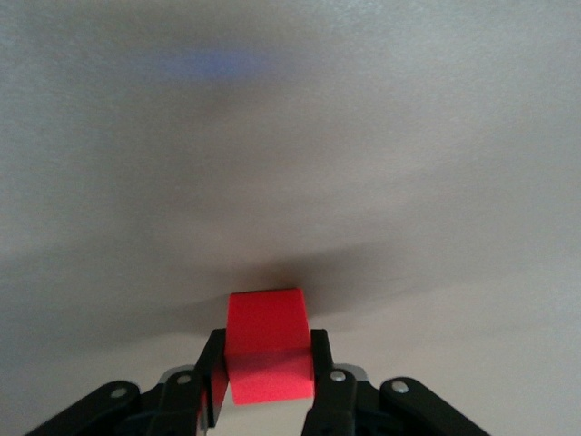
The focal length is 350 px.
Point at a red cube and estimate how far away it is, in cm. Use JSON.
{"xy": [269, 345], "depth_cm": 14.3}
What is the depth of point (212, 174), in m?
0.138
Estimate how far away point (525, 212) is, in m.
0.164
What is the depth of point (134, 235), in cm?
14.7
